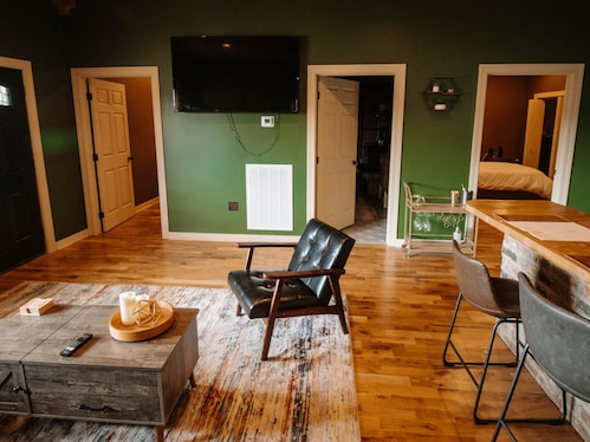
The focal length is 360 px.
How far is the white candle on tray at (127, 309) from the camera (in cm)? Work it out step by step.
Edge pixels: (127, 291), (126, 325)
True span parallel to the image plane: about 17.3 cm
Apparent span = sqrt((127 - 126)^2 + (325 - 291)^2) = 34 px
Depth = focal length * true span / apparent span = 360 * 17.3 / 34 = 183.2 cm
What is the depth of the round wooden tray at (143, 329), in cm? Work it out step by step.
Edge pixels: (108, 330), (175, 312)
True span parallel to the image plane: about 34.0 cm
Apparent span = sqrt((175 - 108)^2 + (330 - 312)^2) = 69 px
Depth = focal length * true span / apparent span = 360 * 34.0 / 69 = 177.4 cm
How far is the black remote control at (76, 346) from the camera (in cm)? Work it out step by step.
Edge pixels: (62, 357), (90, 333)
True span parallel to the image plane: about 17.5 cm
Apparent span = sqrt((90 - 62)^2 + (357 - 333)^2) = 37 px
Depth = focal length * true span / apparent span = 360 * 17.5 / 37 = 170.3 cm
